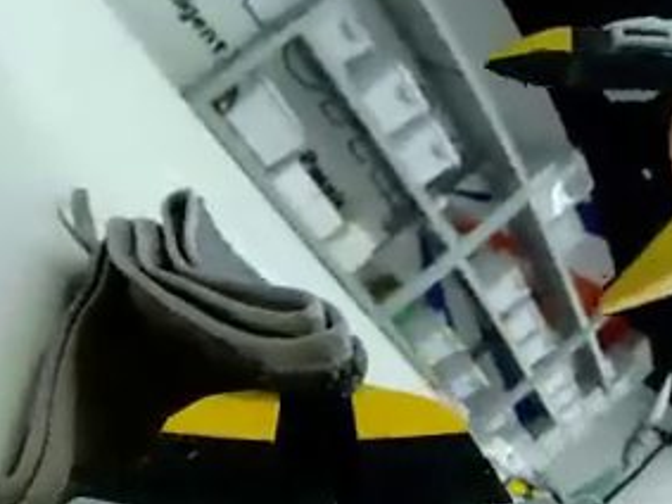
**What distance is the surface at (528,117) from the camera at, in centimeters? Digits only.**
332.0

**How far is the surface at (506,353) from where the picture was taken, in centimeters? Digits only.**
405.5

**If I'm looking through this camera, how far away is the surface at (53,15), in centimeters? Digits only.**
43.4

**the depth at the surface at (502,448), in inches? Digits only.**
45.6

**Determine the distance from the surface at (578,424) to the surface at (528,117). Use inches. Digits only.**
124.8

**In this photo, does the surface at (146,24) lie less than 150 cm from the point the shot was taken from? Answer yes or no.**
no

